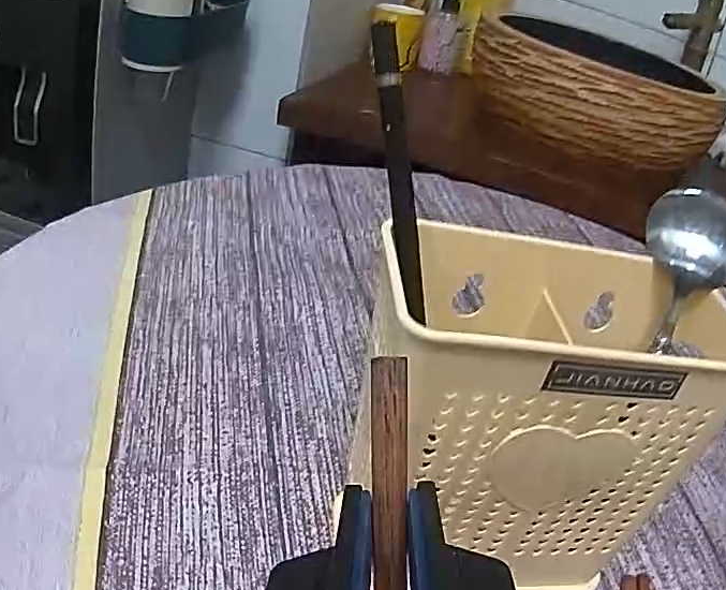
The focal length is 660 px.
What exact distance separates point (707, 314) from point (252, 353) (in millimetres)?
261

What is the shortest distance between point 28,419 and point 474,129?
2.262 feet

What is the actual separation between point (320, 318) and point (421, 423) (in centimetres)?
23.8

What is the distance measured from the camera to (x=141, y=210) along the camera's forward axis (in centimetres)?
51.6

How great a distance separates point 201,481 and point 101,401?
80 mm

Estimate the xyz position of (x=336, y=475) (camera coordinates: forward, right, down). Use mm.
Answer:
(332, -14, 93)

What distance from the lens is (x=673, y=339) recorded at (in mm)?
266

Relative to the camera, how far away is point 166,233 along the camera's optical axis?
19.43 inches

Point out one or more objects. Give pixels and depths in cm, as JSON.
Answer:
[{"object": "chopstick", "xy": [389, 465], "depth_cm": 11.6}]

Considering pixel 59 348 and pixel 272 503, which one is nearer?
pixel 272 503

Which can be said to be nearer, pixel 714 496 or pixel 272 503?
pixel 272 503

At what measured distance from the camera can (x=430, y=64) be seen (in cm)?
106.5

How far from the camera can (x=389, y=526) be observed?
0.362 ft

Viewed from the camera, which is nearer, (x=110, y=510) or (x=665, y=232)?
(x=665, y=232)

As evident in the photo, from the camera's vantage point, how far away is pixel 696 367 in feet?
0.652

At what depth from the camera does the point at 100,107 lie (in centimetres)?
72.9

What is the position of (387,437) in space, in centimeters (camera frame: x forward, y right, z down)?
(11.8, 0.4, 2.6)

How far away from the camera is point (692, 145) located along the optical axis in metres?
0.773
